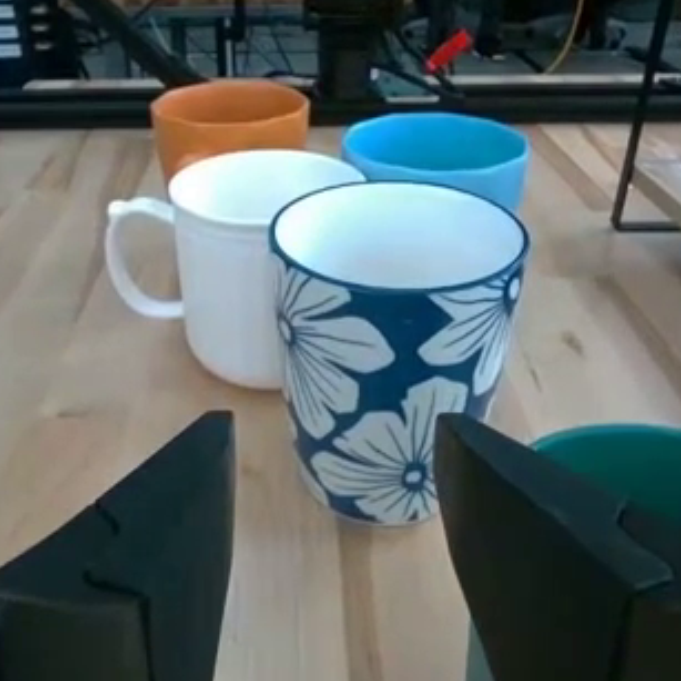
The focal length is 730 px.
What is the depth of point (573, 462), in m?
0.159
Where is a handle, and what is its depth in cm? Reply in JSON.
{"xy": [163, 309], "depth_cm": 36.2}
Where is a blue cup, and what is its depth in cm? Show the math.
Pixel: (458, 151)
Edge pixels: (349, 131), (524, 170)
Span in the image = √((524 - 349)² + (170 - 131)²) = 179 px
Real span ≈ 8.7 cm
Distance from the camera = focal length · real span / span in the image = 730 · 8.7 / 179 = 35.5 cm
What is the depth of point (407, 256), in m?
0.268
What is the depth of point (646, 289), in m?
0.413
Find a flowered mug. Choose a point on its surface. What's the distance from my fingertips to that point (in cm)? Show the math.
Where the fingertips would meet: at (355, 443), depth ≈ 10.9 cm
Flowered mug: at (400, 253), depth ≈ 26.8 cm
Ahead = object depth - fingertip depth = 26.8 - 10.9 = 15.9 cm
Right of the fingertips ≈ 3.2 cm
Down from the fingertips ≈ -4.3 cm
Total distance = √(ahead² + right² + down²) = √(15.9² + 3.2² + (-4.3)²) = 16.8 cm
